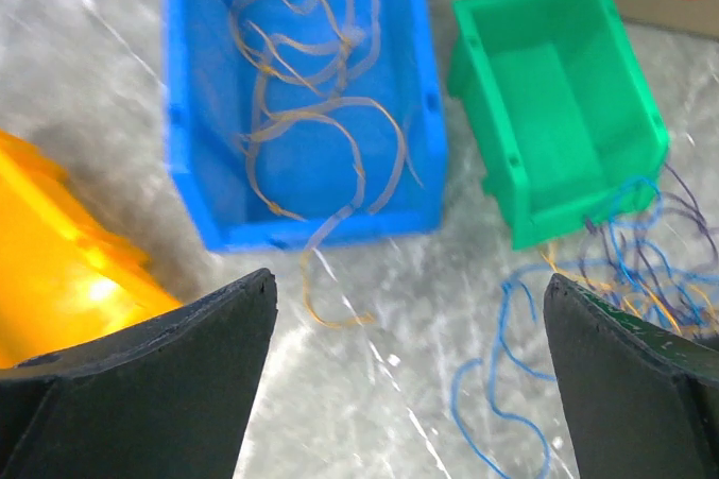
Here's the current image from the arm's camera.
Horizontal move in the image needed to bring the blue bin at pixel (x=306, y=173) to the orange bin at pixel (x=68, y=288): left.
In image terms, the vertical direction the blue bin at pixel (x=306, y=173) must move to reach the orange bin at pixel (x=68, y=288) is down.
